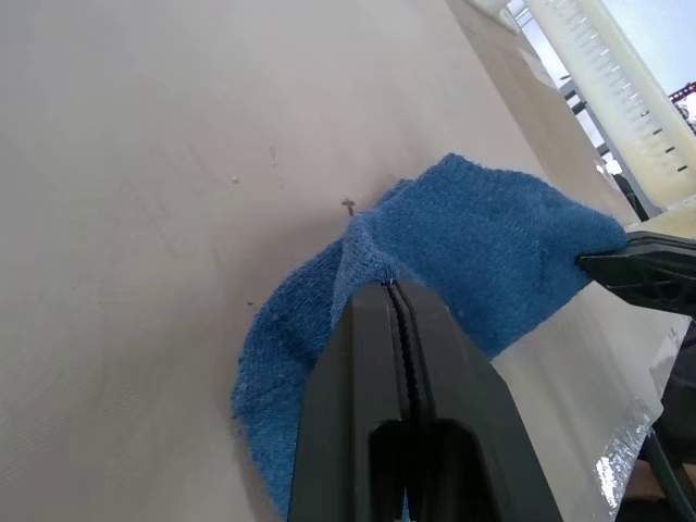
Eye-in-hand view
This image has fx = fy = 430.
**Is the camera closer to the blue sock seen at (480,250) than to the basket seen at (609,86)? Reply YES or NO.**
YES

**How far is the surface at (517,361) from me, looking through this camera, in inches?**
Looks like 8.2 inches.

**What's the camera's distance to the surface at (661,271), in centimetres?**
Looks like 17.9 centimetres.

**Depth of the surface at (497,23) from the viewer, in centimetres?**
About 56.6 centimetres.

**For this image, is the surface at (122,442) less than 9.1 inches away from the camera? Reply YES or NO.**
YES

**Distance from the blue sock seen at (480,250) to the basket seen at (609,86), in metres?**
approx 0.304 metres

